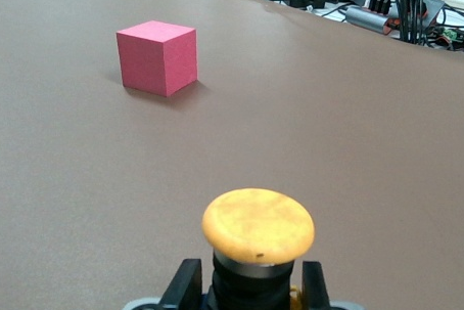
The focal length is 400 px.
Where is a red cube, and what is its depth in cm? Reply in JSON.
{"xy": [157, 52], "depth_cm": 39.3}
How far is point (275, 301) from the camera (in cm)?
13.2
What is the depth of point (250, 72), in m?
0.497
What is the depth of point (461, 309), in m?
0.217
